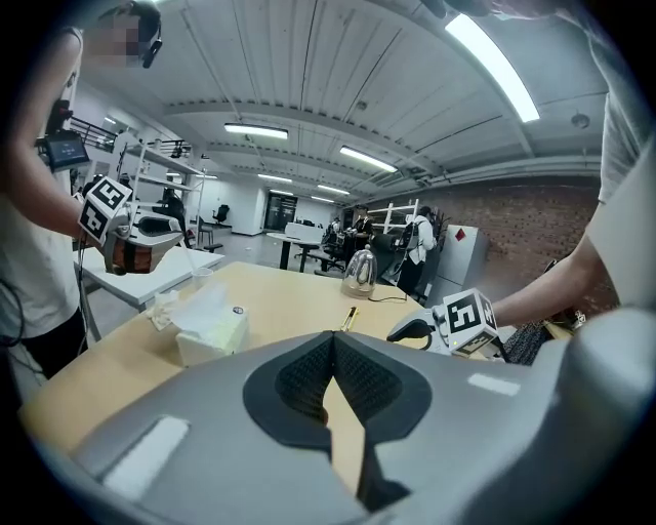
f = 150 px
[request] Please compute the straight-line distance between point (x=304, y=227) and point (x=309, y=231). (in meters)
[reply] Around 0.095m.
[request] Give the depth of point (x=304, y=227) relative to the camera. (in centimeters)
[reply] Close to 247.4cm.
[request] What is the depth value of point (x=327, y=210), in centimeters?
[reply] It's roughly 505.4cm from the lens.
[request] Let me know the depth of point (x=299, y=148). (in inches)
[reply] About 124.7in from the camera.
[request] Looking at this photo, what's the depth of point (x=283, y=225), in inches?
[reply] Roughly 192.9in from the viewpoint.
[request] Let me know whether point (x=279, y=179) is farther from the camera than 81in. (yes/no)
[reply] Yes.
